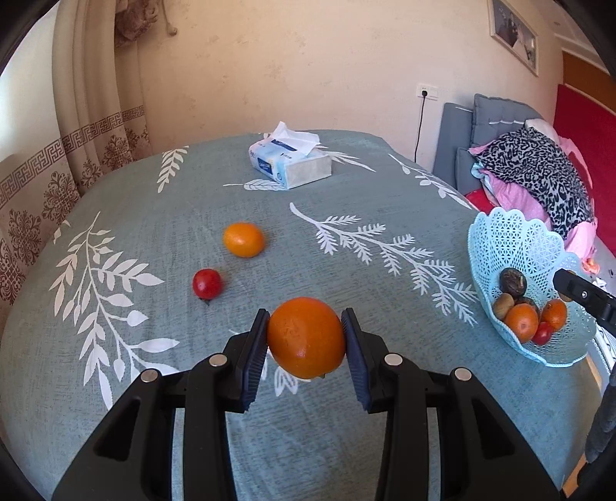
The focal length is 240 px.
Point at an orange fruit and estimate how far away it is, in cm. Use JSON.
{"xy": [304, 329], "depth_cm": 10.0}
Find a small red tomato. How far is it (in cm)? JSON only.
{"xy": [206, 280], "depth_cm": 19.9}
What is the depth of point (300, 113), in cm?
101.9
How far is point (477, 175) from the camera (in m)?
1.120
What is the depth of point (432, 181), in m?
0.396
